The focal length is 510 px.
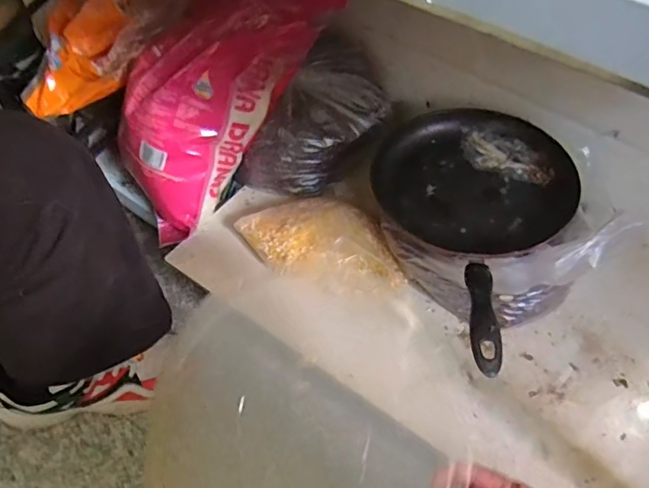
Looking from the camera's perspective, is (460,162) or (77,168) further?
(460,162)

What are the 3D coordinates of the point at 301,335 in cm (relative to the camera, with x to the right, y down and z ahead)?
(-2.9, 11.5, 63.7)

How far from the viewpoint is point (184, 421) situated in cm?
65.8

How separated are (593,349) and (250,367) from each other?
0.44 m

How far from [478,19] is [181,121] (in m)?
0.45

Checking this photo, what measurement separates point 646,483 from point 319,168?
54.0 cm

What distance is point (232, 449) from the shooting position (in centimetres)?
64.7

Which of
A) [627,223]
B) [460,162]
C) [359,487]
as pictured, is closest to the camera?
[627,223]

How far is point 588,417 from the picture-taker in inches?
23.06

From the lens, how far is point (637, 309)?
0.68 metres

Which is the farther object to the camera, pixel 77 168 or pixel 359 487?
pixel 359 487

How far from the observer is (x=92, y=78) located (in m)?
0.66

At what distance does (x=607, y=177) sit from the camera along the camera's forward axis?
2.374 feet

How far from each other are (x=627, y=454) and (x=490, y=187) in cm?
34.5

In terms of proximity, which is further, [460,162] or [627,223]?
[460,162]

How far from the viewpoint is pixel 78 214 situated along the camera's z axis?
0.39 metres

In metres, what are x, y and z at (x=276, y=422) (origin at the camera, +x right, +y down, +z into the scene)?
(-0.063, 0.234, 0.665)

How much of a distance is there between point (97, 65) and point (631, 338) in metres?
0.76

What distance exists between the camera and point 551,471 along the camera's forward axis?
21.51 inches

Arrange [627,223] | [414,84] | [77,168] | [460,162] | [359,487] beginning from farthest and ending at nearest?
[414,84] → [460,162] → [359,487] → [627,223] → [77,168]

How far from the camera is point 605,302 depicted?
0.68 metres

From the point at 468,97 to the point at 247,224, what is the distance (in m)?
0.38

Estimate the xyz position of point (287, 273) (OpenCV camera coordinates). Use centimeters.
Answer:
(-4.7, 3.7, 64.7)
